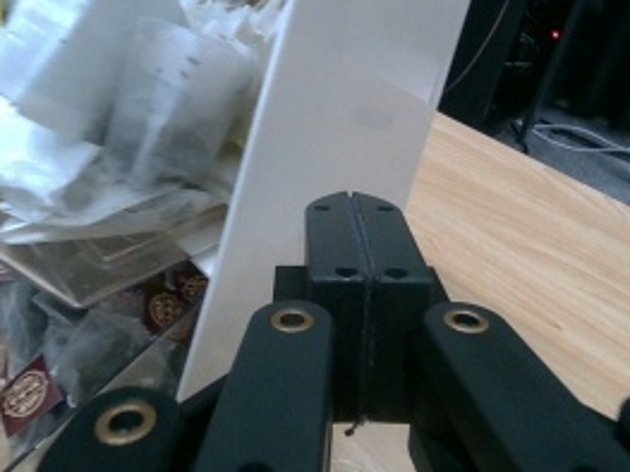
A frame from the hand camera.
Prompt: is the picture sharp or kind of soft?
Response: it's a bit soft and grainy, with not much fine detail.

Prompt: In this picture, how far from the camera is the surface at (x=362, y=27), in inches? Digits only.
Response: 5.3

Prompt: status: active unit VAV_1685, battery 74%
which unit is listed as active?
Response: VAV_1685

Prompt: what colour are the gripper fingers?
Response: black

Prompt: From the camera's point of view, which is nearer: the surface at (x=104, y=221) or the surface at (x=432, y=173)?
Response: surface at (x=104, y=221)

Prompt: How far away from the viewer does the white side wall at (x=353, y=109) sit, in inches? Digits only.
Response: 5.9

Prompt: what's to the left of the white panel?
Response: a pile of clear and whitish plastic packets is to the left of it.

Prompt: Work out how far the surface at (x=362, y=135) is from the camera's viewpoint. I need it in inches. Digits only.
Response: 6.3

